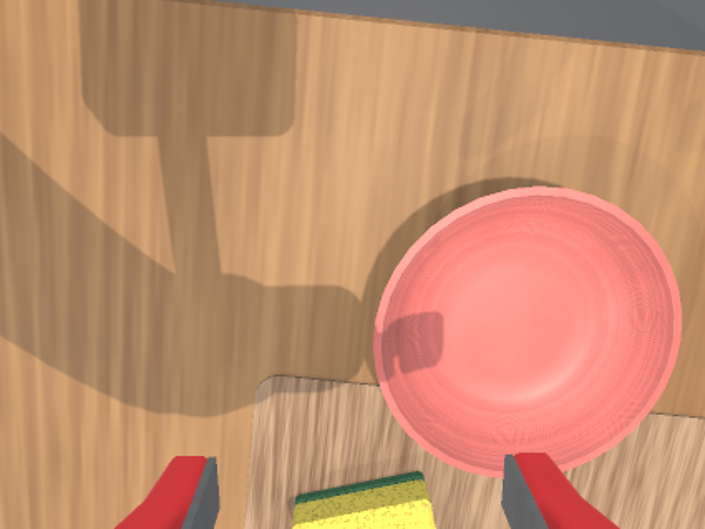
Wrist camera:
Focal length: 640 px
Input: Tell me how far it is between the bowl at pixel (528, 330) and point (113, 219). Use mm.
Output: 173
Input: Along the viewing direction, how far away is the bowl at pixel (528, 330)? Use mm.
Output: 262
Input: camera to point (110, 208) distance pls
Use mm.
Output: 251
